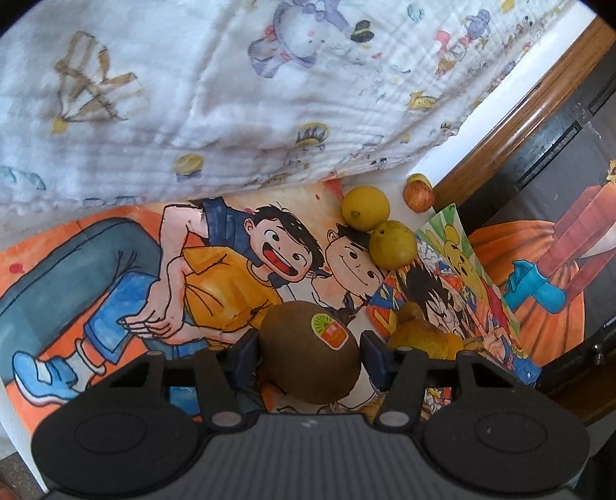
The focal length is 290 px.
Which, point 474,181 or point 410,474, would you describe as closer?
point 410,474

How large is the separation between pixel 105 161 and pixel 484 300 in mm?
625

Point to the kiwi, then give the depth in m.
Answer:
(308, 350), 0.127 m

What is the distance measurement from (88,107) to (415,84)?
0.706ft

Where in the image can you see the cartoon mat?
[116, 246]

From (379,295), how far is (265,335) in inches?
6.64

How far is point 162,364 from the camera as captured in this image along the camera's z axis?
8.1 cm

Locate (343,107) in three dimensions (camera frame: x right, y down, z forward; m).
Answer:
(0.020, -0.099, 0.157)

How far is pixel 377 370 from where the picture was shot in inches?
4.34

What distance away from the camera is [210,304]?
6.28 inches

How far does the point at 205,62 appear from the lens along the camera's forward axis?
7.7 centimetres

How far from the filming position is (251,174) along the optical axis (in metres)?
0.16

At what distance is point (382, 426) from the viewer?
0.189ft

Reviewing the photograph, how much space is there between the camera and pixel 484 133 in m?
0.50

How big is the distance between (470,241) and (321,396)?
2.763 feet

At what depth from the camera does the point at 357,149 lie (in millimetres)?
233

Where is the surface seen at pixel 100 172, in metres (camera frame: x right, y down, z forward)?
(-0.083, -0.037, 0.087)

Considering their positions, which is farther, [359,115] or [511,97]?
[511,97]

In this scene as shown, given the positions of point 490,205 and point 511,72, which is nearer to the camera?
point 511,72
